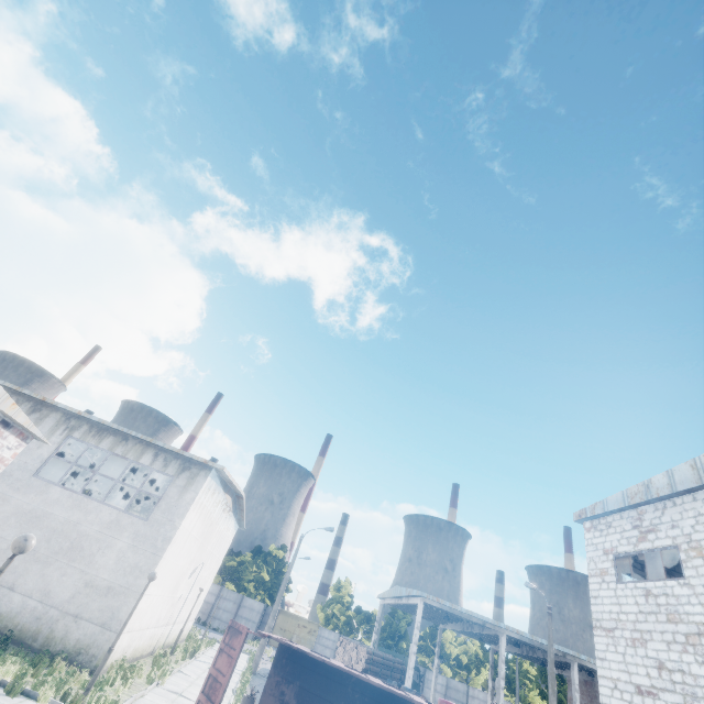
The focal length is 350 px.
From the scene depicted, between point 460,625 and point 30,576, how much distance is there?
120ft

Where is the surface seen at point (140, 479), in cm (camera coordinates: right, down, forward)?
(-1691, 1015, 2811)

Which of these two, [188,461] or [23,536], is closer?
[23,536]

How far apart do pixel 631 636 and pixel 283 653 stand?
39.8 ft

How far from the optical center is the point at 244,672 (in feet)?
69.4

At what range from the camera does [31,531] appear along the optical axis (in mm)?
14578

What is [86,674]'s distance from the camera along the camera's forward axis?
1210cm

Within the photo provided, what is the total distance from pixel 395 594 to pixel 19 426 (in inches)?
1425

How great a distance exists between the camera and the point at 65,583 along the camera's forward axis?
545 inches

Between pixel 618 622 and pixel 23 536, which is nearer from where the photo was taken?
pixel 23 536

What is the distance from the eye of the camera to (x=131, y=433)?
17.1m

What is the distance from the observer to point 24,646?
41.5 feet

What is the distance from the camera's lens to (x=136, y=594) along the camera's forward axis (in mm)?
14047

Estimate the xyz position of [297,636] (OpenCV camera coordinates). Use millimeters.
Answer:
(-7193, 37563, 46500)

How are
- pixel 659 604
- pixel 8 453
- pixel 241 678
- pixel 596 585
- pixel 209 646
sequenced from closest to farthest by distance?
pixel 8 453 → pixel 659 604 → pixel 596 585 → pixel 241 678 → pixel 209 646

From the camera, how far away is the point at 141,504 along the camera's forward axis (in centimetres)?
2986

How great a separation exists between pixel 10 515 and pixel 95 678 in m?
8.37

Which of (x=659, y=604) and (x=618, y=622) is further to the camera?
(x=618, y=622)

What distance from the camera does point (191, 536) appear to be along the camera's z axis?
1795 cm

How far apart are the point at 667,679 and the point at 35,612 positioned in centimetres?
2178

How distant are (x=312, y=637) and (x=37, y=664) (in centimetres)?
4588

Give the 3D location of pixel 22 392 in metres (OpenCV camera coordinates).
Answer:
(-16.22, 1.98, 17.33)

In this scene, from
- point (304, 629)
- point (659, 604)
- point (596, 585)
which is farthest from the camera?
point (304, 629)
